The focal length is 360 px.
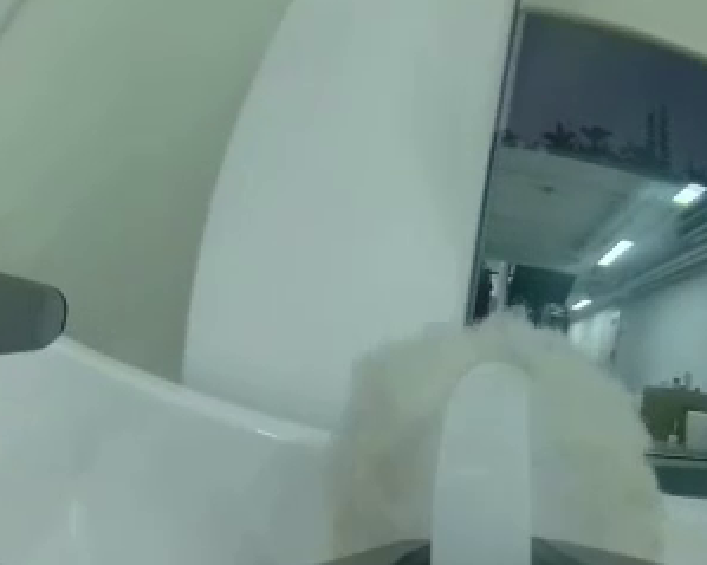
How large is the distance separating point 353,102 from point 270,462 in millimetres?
279

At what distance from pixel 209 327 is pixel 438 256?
0.189 m

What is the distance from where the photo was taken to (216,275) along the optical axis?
0.310m

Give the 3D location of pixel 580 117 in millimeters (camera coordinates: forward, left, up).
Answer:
(540, -373, 321)

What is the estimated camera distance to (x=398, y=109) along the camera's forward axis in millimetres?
298

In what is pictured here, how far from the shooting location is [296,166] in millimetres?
312

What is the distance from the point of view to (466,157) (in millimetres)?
269

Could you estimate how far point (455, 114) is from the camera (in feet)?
0.922

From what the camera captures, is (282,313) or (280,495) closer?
(280,495)

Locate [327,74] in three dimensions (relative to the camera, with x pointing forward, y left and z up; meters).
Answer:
(0.330, 0.034, 0.188)

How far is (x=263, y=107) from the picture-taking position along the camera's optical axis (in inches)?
13.39

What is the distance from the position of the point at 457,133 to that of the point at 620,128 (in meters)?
0.485

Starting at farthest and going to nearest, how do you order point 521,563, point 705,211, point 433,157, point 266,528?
point 705,211 > point 433,157 > point 266,528 > point 521,563

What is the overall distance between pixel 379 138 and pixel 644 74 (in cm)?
58.9

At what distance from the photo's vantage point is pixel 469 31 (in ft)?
0.985

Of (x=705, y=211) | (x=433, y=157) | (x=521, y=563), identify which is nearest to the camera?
(x=521, y=563)

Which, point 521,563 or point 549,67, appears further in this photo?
point 549,67

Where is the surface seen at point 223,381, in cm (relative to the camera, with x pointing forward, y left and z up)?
(28.8, 10.5, -7.3)

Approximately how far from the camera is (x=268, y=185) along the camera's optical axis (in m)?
0.316

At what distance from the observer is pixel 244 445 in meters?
0.178

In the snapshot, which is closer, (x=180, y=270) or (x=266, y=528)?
(x=266, y=528)

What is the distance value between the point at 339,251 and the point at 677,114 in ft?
2.286

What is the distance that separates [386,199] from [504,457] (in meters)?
0.225
